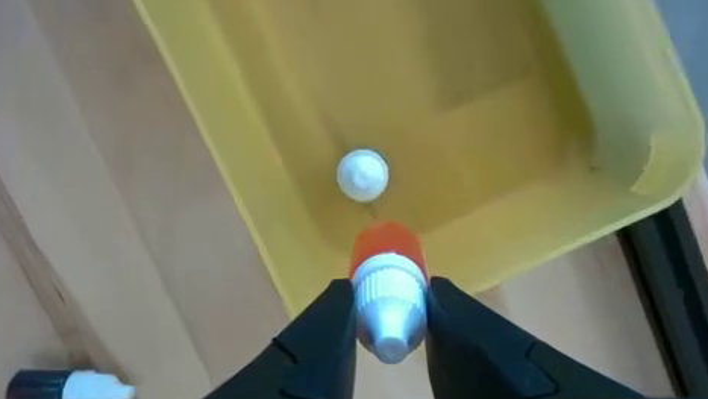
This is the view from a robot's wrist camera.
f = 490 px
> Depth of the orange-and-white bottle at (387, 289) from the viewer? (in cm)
9.5 centimeters
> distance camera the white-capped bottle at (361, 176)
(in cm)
19.0 centimeters
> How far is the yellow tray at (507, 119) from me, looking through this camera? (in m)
0.204 meters
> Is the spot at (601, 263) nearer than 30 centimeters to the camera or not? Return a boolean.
true
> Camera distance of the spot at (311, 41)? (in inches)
8.0 inches
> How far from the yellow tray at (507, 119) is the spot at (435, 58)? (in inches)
1.5 inches
